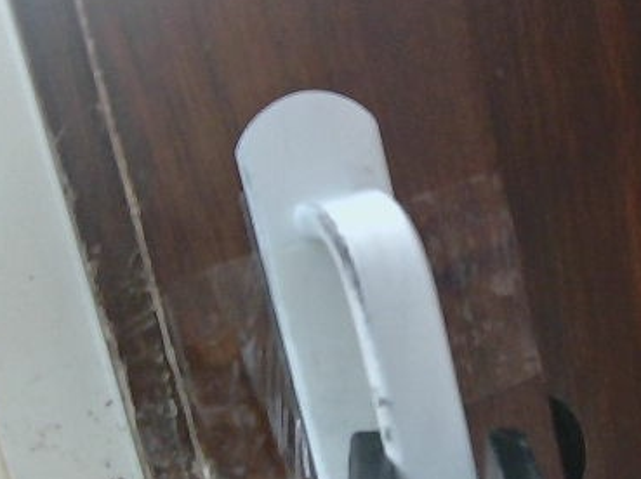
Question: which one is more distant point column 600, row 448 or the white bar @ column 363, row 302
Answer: point column 600, row 448

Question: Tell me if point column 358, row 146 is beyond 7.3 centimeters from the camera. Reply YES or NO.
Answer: YES

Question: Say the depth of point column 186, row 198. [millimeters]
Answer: 191 millimeters

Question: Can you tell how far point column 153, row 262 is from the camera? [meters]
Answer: 0.191 meters

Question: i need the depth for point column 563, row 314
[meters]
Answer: 0.217 meters

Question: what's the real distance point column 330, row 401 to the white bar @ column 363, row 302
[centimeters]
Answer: 3.6 centimeters

